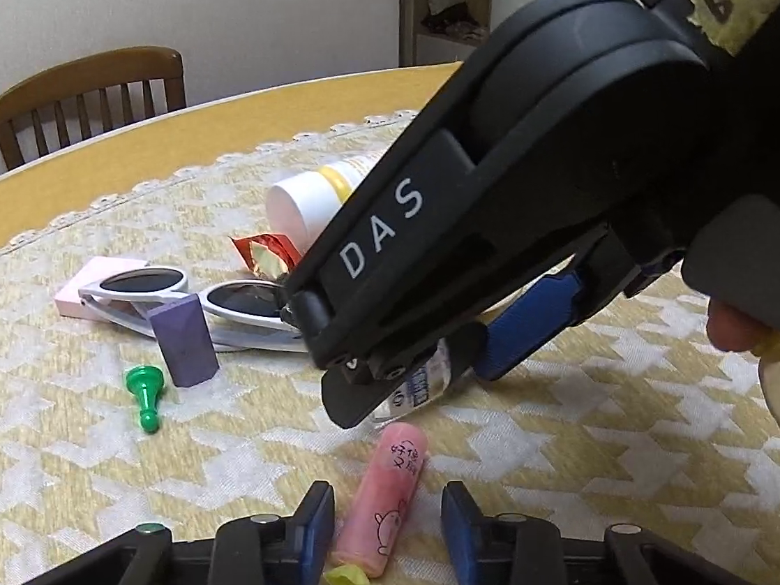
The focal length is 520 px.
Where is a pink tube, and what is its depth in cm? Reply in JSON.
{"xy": [384, 508], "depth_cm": 15.5}
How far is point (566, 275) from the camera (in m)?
0.163
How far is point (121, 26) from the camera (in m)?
0.843
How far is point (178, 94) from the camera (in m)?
0.853
